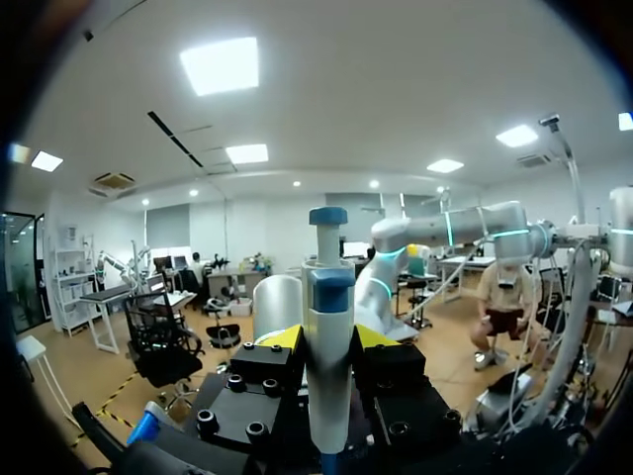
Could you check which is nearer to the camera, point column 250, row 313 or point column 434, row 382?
point column 434, row 382
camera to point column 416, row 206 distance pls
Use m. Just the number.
6.05
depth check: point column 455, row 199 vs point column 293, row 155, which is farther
point column 455, row 199
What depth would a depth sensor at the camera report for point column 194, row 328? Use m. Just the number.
2.71
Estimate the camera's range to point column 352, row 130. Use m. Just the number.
2.47
